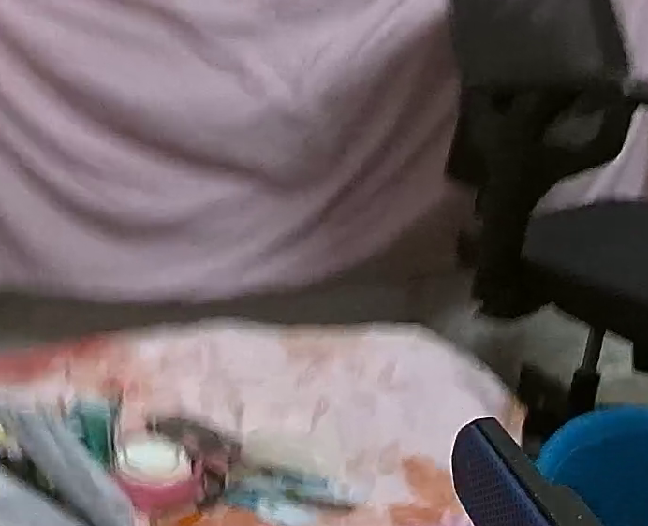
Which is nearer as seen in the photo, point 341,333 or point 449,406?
point 449,406

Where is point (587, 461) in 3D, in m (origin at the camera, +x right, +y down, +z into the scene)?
(0.216, 0.154, 0.406)

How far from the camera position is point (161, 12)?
103.0 centimetres

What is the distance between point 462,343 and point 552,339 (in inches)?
8.81

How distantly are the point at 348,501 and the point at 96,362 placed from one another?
0.240 metres

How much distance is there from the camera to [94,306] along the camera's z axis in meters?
1.286

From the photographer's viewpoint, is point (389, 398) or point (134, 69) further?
point (134, 69)

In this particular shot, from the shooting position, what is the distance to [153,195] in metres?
1.121

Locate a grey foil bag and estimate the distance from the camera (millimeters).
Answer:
(42, 504), 185 millimeters

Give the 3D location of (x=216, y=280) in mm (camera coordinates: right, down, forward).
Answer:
(-221, 36, 1179)

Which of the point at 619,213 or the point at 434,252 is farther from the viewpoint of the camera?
the point at 434,252

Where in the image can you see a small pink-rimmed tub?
(154, 463)

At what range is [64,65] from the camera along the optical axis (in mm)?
1030

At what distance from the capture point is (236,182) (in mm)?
1132

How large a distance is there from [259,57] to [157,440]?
901 mm

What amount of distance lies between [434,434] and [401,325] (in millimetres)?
964

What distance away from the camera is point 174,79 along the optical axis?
1.061 meters

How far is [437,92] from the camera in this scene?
108.0cm

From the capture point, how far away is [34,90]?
104.6 cm
